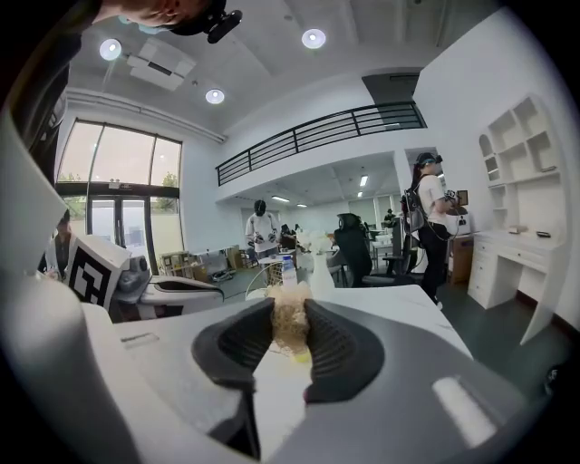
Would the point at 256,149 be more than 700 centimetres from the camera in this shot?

no

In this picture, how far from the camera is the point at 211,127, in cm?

356.0 centimetres

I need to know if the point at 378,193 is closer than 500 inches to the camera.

yes

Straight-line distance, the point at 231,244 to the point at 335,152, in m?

4.044 metres

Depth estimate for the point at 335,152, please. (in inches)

100.7 inches

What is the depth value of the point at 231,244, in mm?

4380 millimetres

